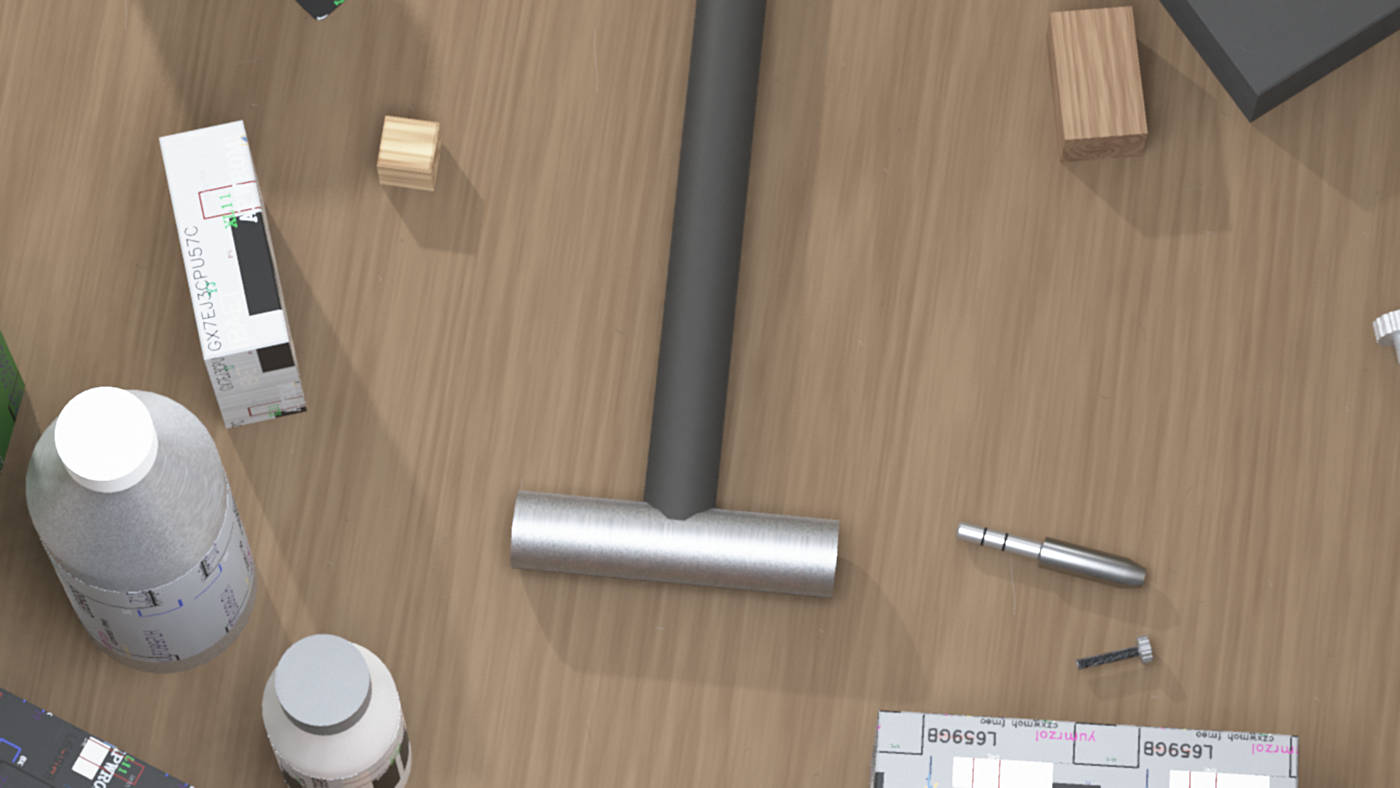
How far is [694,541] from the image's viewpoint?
155.5cm

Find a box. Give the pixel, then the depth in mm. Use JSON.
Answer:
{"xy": [232, 274], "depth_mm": 1532}

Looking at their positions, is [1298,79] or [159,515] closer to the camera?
[159,515]

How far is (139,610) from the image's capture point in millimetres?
1491

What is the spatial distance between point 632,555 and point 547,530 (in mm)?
30

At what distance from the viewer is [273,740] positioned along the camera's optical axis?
1.484m

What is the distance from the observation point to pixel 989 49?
164.0 cm

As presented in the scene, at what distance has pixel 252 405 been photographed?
5.176ft

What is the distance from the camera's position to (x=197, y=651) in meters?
1.552

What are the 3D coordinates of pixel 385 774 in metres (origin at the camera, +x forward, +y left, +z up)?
(1.515, 0.104, -0.125)

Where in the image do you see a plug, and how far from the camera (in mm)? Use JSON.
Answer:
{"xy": [1061, 556], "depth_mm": 1570}

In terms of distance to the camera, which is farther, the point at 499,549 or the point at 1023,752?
the point at 499,549

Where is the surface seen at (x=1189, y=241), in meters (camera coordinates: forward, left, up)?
(1.617, -0.172, 0.054)

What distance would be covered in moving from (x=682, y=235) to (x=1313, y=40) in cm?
23.2

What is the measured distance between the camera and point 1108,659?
1563 mm

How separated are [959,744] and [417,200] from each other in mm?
293

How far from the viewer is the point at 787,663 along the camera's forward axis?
5.148ft

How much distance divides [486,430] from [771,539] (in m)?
0.112
